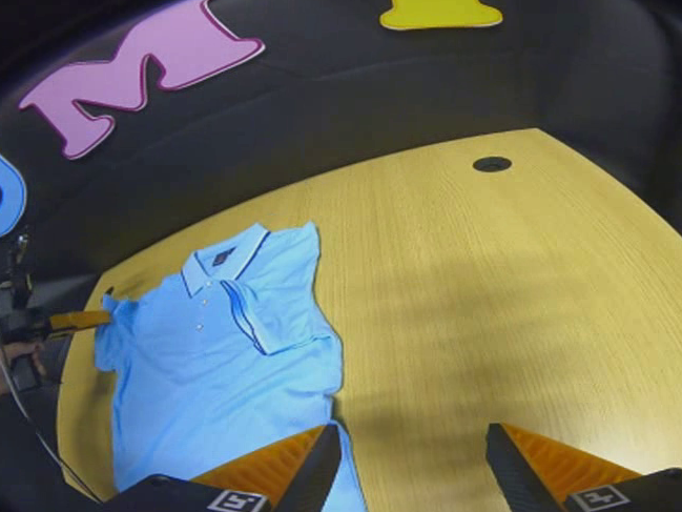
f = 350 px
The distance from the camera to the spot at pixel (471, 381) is 22.5 centimetres.
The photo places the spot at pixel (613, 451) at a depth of 13.8 centimetres.
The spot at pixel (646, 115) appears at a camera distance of 41.0 centimetres.
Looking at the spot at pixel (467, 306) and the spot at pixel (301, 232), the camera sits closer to the spot at pixel (467, 306).
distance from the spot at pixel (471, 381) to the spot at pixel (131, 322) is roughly 52.8 centimetres
